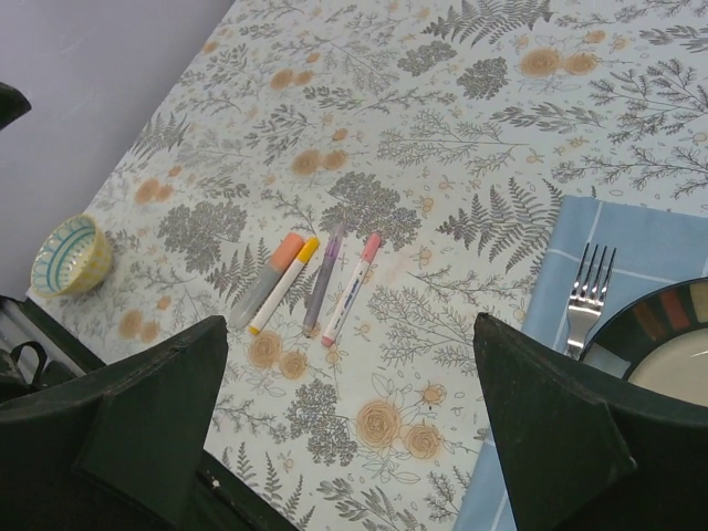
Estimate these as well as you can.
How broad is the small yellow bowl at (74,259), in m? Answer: around 0.124 m
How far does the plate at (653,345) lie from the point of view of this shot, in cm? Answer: around 30.3 cm
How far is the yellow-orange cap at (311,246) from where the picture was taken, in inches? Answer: around 19.0 in
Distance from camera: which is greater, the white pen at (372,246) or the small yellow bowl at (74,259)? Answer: the small yellow bowl
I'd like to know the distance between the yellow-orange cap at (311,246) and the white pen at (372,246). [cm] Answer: around 7.7 cm
